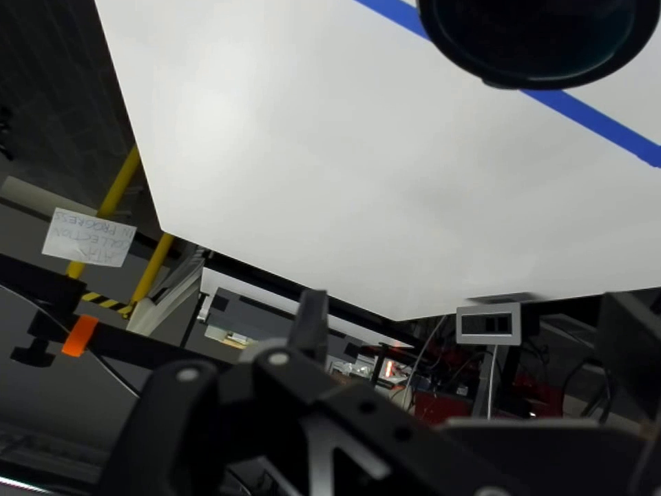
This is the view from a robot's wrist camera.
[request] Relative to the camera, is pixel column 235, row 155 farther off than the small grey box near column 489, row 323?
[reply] no
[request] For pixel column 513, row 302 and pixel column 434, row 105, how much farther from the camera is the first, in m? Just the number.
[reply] 0.439
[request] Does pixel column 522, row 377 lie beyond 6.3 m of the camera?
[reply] no
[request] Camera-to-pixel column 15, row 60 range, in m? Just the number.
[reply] 3.270
